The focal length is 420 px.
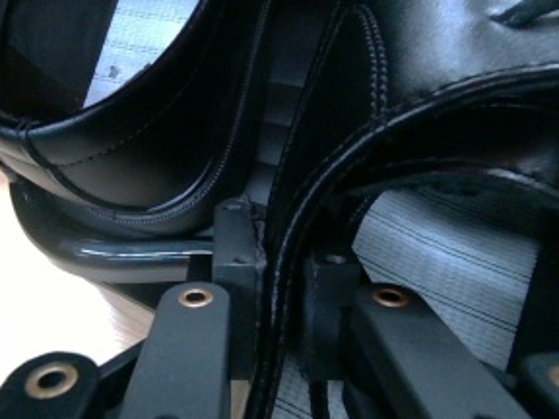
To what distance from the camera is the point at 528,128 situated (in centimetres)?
7.2

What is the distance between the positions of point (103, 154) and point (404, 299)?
0.083 m

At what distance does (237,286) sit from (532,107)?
5.7 centimetres

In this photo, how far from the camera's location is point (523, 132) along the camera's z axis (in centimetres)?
7.2

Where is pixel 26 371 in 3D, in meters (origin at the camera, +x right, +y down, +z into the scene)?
(-0.035, 0.023, 0.055)

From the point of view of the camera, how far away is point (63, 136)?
10.0 cm

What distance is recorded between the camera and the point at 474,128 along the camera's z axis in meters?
0.074

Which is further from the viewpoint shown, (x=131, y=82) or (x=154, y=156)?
(x=154, y=156)

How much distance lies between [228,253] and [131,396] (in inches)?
1.40

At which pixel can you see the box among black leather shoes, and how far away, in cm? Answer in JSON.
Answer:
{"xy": [115, 123], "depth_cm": 10.4}

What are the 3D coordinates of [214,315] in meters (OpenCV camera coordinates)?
(-0.011, 0.017, 0.067)

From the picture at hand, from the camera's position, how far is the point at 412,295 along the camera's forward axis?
7.7cm

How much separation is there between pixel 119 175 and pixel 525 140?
0.334 feet

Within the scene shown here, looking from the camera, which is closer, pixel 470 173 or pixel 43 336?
pixel 470 173

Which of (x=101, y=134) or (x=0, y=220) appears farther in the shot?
(x=0, y=220)

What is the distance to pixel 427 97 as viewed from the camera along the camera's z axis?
69 mm

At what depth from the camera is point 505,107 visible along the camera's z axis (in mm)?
72

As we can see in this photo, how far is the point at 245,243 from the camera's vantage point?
0.279 feet
